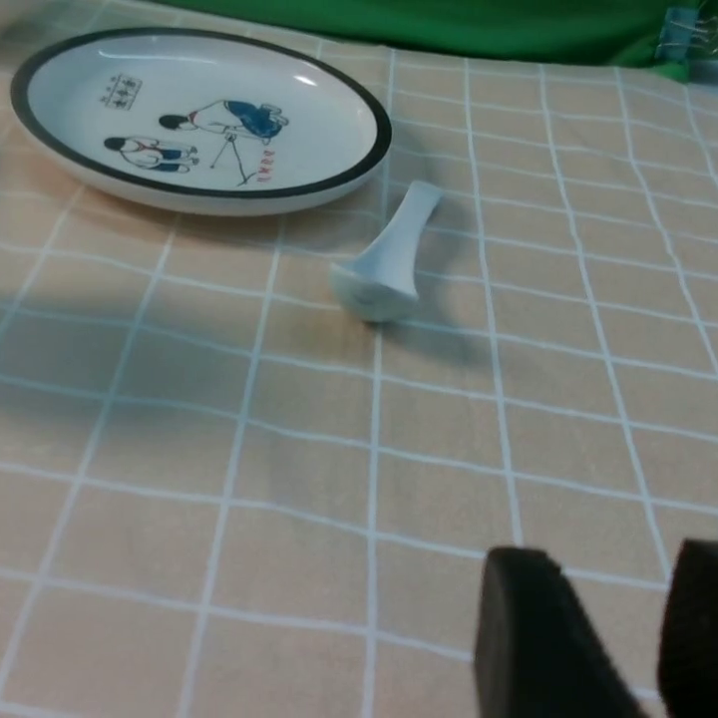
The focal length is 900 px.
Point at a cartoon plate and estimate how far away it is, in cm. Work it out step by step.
Pixel: (138, 106)
Endpoints: (11, 97), (388, 147)
Size in pixels = sqrt((388 - 11)**2 + (147 - 97)**2) = 380 px
True size ~ 18.5 cm
Depth = focal length * true size / size in pixels = 900 * 18.5 / 380 = 43.8 cm
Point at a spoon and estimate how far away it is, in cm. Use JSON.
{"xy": [372, 280], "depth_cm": 37.0}
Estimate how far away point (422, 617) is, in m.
0.271
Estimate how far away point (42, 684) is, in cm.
23.8
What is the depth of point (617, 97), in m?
0.587
